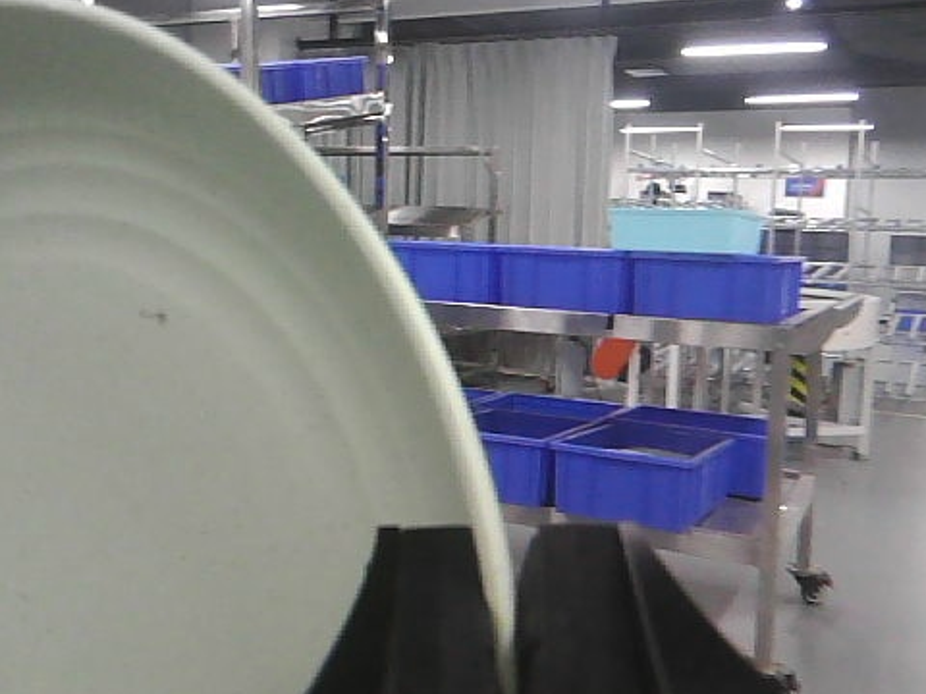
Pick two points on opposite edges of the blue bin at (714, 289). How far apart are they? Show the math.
Real size ≈ 13.3 cm
Endpoints: (713, 318), (717, 255)
Size in pixels = √((717 - 713)² + (318 - 255)²) = 63 px
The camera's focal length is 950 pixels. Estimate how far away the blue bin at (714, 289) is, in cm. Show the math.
Depth = focal length × real size / size in pixels = 950 × 13.3 / 63 = 200.6 cm
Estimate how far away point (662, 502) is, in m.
2.005
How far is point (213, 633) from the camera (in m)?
0.157
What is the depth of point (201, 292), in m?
0.161
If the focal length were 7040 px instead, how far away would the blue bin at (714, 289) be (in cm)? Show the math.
Depth = focal length × real size / size in pixels = 7040 × 13.3 / 63 = 1486.2 cm
